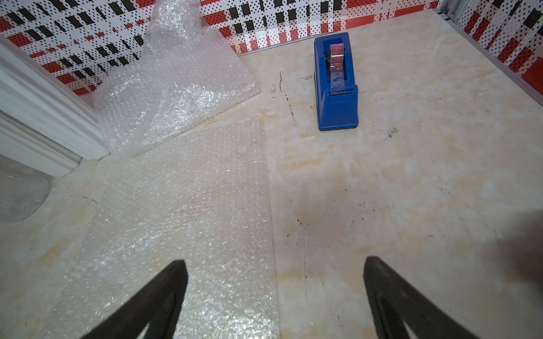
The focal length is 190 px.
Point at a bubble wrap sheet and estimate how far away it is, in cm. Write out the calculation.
Location: (161, 94)
Edges: (99, 124), (237, 58)
Size in the image = √((237 - 99)² + (124 - 58)²) = 153 px
Real size ≈ 29.7 cm
Distance = focal length · real size / size in the image = 190 · 29.7 / 153 = 36.9 cm
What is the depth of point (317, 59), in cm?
33.2
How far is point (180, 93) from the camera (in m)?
0.355
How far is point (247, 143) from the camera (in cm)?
34.2
